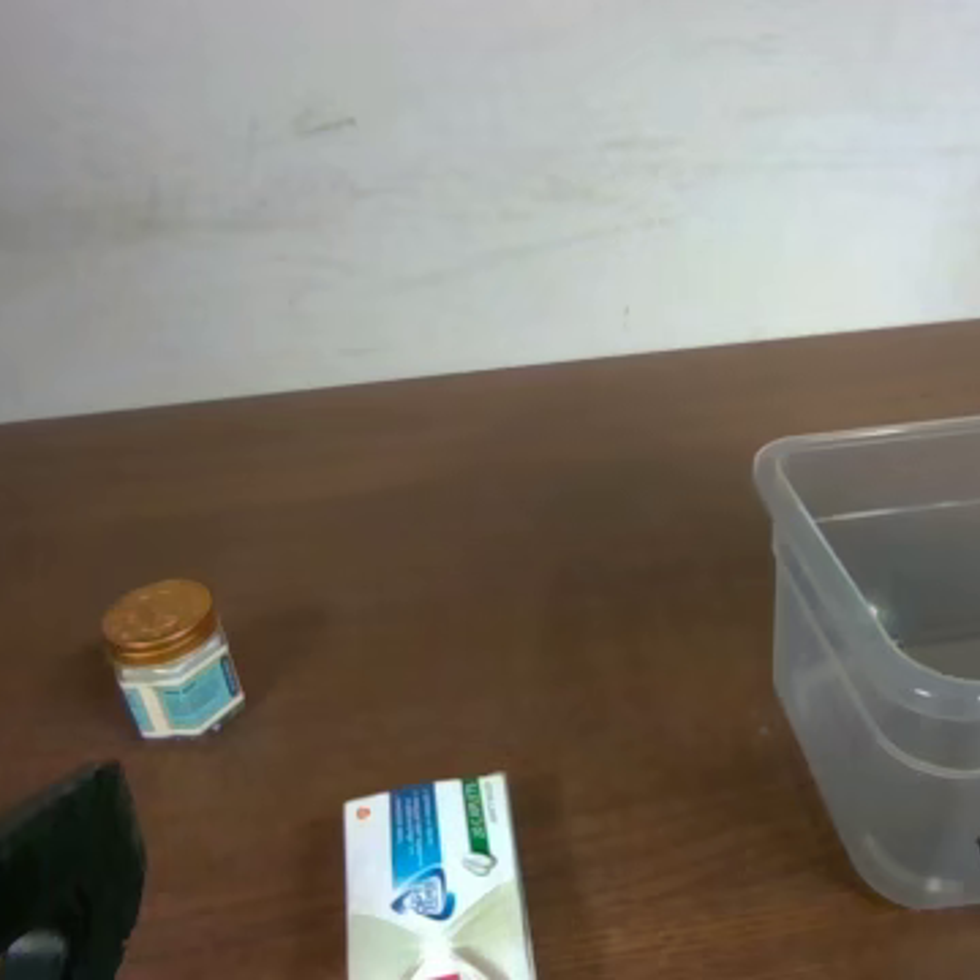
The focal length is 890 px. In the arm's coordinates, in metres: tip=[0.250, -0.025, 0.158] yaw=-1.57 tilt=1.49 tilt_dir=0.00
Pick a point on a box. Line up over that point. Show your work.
Box: at (436, 883)
Spot straight below the gripper: below the picture
Error right in the picture ≈ -0.045 m
Error up in the picture ≈ 0.093 m
Picture right, in the arm's axes = (cos(yaw), sin(yaw)) = (cos(-1.57), sin(-1.57)) = (0.001, -1.000)
Picture up, in the arm's axes = (-sin(yaw), cos(yaw)) = (1.000, 0.001)
Move = error right × picture right + error up × picture up = -0.045 × (0.001, -1.000) + 0.093 × (1.000, 0.001) = (0.093, 0.045) m
Goal = tip + move = (0.250, -0.025) + (0.093, 0.045) = (0.343, 0.020) m
Distance to move = √(0.093² + 0.045²) = 0.103 m
Lined up before moving (within 0.02 m)? 0.103 ≥ 0.02, so no
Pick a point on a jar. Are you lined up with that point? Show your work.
Jar: at (170, 654)
Spot straight below the gripper: below the picture
Error right in the picture ≈ -0.152 m
Error up in the picture ≈ 0.179 m
Picture right, in the arm's axes = (cos(yaw), sin(yaw)) = (cos(-1.57), sin(-1.57)) = (0.001, -1.000)
Picture up, in the arm's axes = (-sin(yaw), cos(yaw)) = (1.000, 0.001)
Move = error right × picture right + error up × picture up = -0.152 × (0.001, -1.000) + 0.179 × (1.000, 0.001) = (0.179, 0.152) m
Goal = tip + move = (0.250, -0.025) + (0.179, 0.152) = (0.429, 0.127) m
Distance to move = √(0.179² + 0.152²) = 0.235 m
Lined up (within 0.02 m)? 0.235 ≥ 0.02, so no
